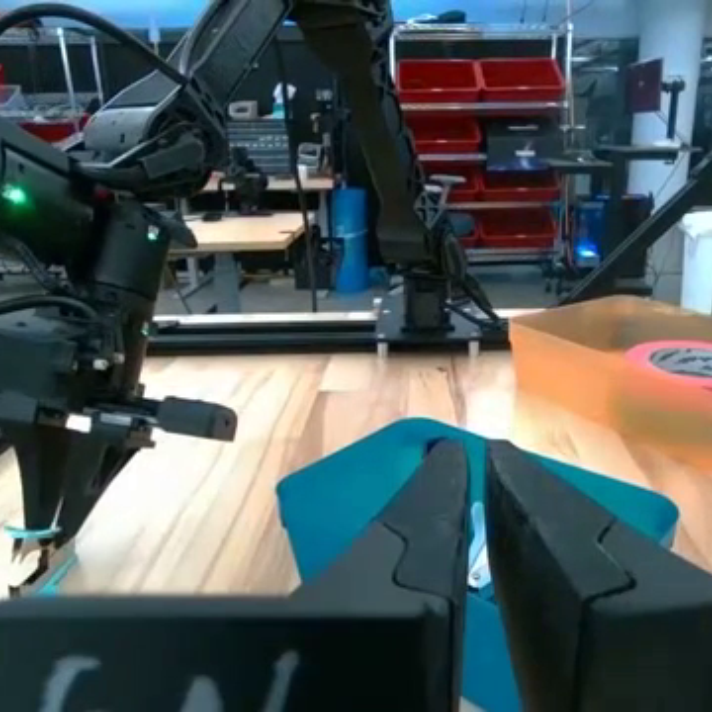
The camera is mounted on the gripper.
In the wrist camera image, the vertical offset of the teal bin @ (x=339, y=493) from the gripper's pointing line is fifteen centimetres down.
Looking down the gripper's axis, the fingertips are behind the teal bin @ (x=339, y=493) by twenty-three centimetres.
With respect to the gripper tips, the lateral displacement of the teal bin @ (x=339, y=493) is six centimetres to the left.
